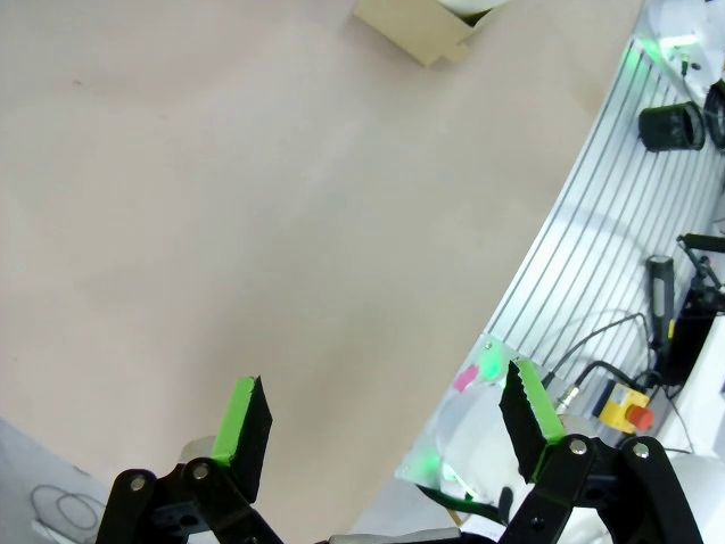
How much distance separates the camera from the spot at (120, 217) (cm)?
29.5 centimetres
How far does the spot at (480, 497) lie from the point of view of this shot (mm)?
458 millimetres
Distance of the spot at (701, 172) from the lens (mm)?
619 millimetres
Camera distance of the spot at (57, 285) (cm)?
28.8 centimetres
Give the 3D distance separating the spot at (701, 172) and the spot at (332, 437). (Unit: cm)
84.2 centimetres
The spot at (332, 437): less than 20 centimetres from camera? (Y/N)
N
